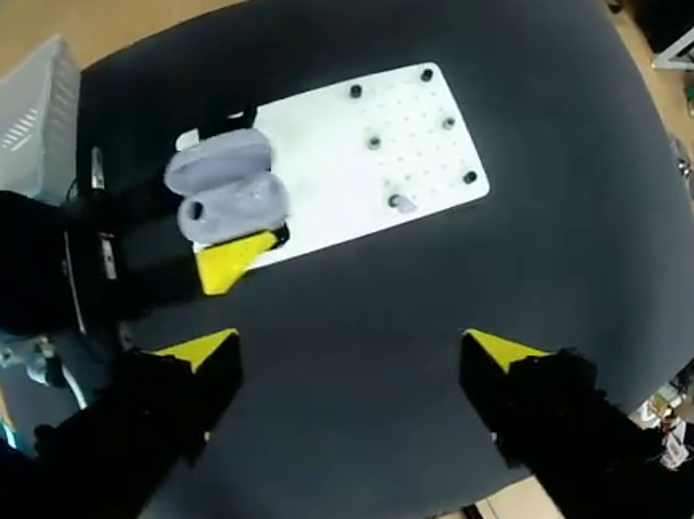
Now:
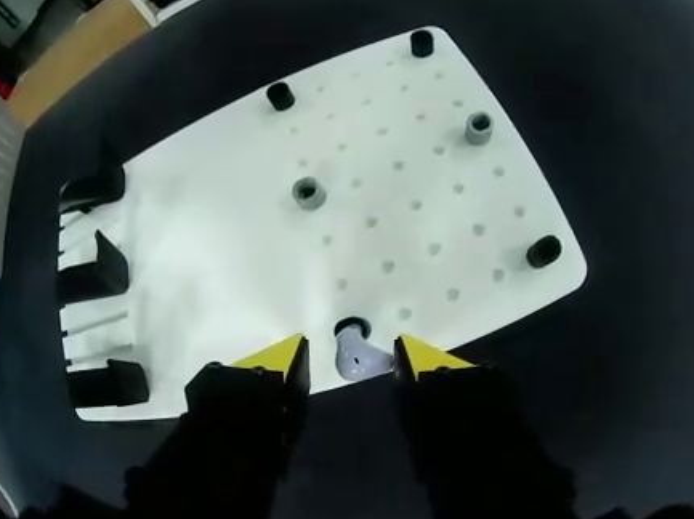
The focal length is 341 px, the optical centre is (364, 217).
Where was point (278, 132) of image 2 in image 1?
[353, 110]
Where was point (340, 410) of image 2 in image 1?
[385, 240]
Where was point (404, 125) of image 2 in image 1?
[415, 117]
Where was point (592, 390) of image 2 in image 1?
[492, 242]
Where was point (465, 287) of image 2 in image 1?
[438, 189]
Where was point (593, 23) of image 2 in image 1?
[522, 66]
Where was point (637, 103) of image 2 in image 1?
[532, 117]
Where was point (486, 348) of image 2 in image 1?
[445, 215]
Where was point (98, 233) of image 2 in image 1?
[265, 153]
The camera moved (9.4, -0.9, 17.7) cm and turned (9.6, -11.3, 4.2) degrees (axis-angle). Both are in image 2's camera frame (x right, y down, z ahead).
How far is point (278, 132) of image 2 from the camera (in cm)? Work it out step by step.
In image 1: (353, 110)
Lens distortion: small
Corrected for the turn = (353, 110) rotated by (-9.6, 11.3, -4.2) degrees = (414, 168)
Disparity in x = 414 - 278 = 136 px
Pixels from centre = 414 - 364 = 50 px
Depth = (focal length × move right - pixels from centre × move ahead) / disparity = (341 × 9.4 - 50 × 17.7) / 136 = (3205.4 - 885) / 136 = 2320.4 / 136 = 17.1 cm
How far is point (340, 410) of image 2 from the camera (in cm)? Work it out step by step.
In image 1: (385, 240)
Lens distortion: too large to triangulate
Depth by eye ≈ 12.3 cm
